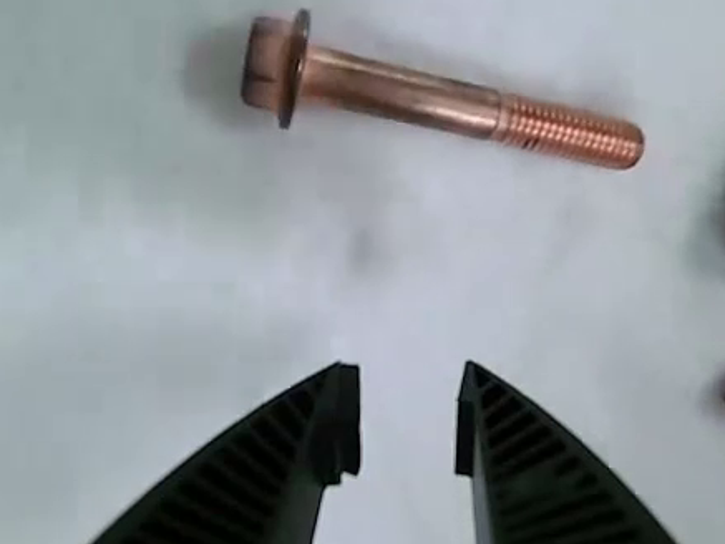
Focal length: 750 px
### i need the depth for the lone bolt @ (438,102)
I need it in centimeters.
14.0

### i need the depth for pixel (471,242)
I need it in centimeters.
15.6

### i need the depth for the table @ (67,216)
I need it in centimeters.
15.3

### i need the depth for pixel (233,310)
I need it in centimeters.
15.8

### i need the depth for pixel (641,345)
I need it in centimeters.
16.2

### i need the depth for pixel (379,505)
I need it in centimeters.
16.9

